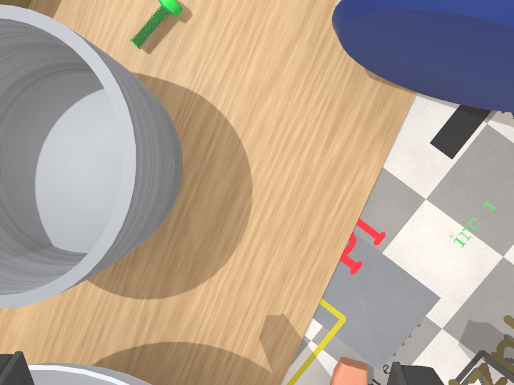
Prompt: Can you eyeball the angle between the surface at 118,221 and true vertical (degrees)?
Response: 90

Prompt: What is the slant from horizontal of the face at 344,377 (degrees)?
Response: 8

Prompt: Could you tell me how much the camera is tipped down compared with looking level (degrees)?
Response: 83

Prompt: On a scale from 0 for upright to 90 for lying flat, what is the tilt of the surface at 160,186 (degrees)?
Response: 2

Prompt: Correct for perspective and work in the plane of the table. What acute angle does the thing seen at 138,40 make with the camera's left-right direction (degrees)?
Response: 47

